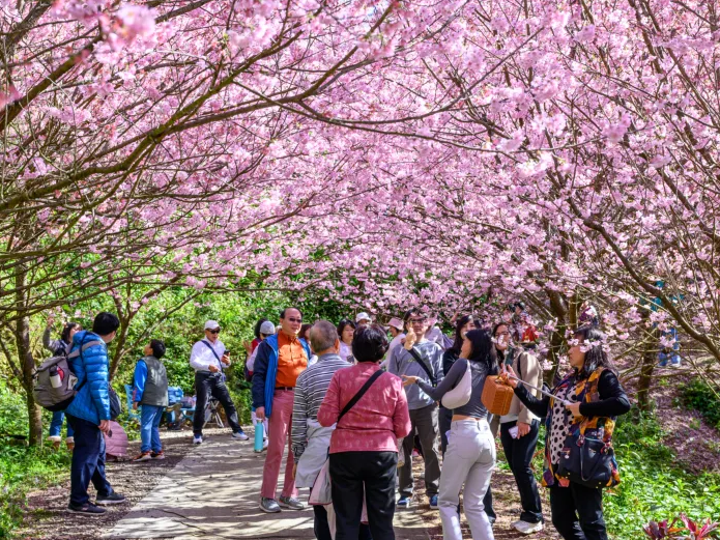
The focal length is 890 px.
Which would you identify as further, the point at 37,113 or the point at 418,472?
the point at 418,472

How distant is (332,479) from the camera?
5205 mm

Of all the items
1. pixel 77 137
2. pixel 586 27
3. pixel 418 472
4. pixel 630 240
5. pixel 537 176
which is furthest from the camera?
pixel 418 472

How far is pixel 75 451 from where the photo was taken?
25.5ft

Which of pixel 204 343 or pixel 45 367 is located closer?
pixel 45 367

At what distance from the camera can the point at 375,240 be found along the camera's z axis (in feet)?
41.1

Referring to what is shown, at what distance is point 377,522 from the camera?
5.11 metres

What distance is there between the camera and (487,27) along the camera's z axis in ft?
21.1

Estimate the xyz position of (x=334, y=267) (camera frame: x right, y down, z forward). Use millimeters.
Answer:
(-379, -29, 13013)

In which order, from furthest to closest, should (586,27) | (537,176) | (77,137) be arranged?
1. (537,176)
2. (77,137)
3. (586,27)

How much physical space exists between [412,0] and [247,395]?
50.5 ft

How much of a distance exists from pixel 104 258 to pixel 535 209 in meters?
4.08

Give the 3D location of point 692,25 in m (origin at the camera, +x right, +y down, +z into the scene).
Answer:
(2.41, -1.77, 6.57)

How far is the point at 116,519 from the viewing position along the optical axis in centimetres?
756

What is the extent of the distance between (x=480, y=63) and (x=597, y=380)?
2059 millimetres

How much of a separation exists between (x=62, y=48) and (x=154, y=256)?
154cm

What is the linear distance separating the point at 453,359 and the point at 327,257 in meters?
6.91

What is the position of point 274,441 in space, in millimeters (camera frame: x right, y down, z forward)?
(-745, 1481, 7699)

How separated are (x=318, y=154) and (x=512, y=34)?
121 inches

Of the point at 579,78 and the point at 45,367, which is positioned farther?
the point at 45,367

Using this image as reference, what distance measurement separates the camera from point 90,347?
7.64 metres

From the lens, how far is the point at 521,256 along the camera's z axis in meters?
9.24

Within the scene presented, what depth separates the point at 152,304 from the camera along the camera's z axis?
1275 cm
